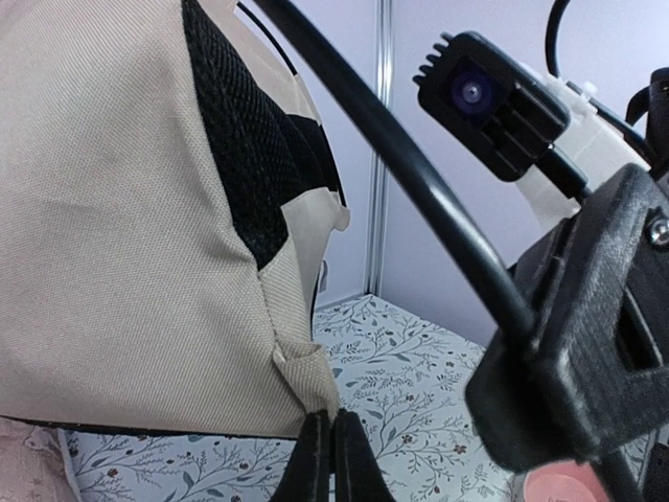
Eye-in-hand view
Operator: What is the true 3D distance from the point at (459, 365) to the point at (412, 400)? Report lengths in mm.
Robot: 140 mm
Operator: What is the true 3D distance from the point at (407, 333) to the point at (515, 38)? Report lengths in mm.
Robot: 630 mm
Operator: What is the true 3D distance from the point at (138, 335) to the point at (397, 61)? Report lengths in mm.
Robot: 844 mm
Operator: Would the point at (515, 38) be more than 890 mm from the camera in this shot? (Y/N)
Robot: N
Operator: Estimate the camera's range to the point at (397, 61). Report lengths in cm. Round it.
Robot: 77 cm
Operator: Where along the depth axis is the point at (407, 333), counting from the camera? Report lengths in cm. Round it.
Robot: 71 cm
